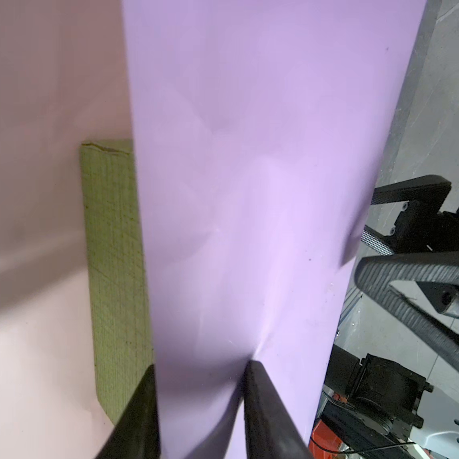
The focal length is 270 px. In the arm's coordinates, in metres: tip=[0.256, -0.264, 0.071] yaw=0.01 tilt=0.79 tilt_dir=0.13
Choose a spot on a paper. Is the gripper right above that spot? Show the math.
Paper: pixel (265, 85)
Going straight down, the gripper lands at: (202, 382)
Gap right in the picture ≈ 0.002 m
Gap up in the picture ≈ 0.087 m
Picture right, in the arm's axes = (cos(yaw), sin(yaw)) = (cos(0.01), sin(0.01)) = (1.000, 0.010)
Picture up, in the arm's axes = (-sin(yaw), cos(yaw)) = (-0.010, 1.000)
Move = gap right · picture right + gap up · picture up = 0.002 · (1.000, 0.010) + 0.087 · (-0.010, 1.000) = (0.001, 0.087) m
Target = tip + move = (0.256, -0.264) + (0.001, 0.087) = (0.257, -0.177) m
Distance to move = √(0.001² + 0.087²) = 0.087 m
Lined up (within 0.02 m)? 0.087 ≥ 0.02, so no
